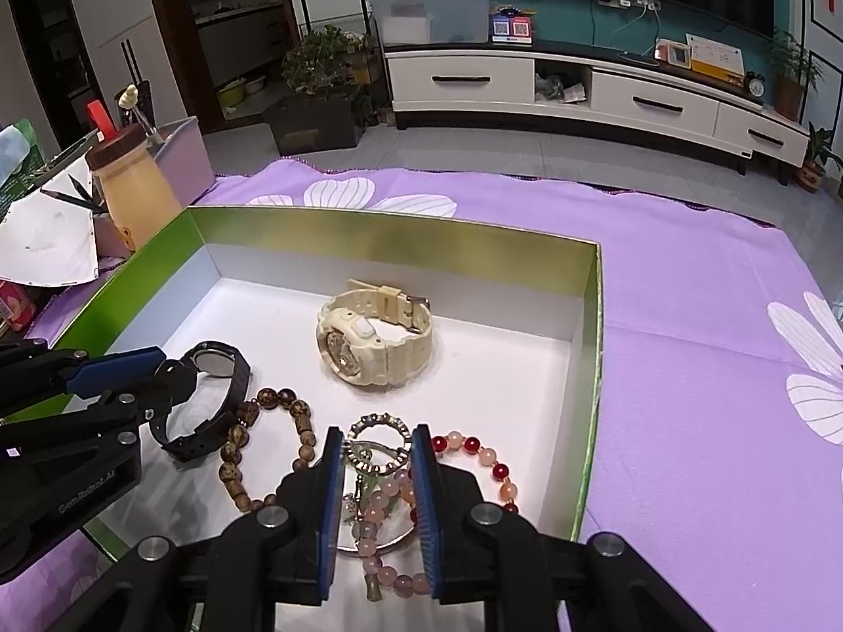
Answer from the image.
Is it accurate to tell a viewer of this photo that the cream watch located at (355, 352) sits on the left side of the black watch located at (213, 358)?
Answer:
no
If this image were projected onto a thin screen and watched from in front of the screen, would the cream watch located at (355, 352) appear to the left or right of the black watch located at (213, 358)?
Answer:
right
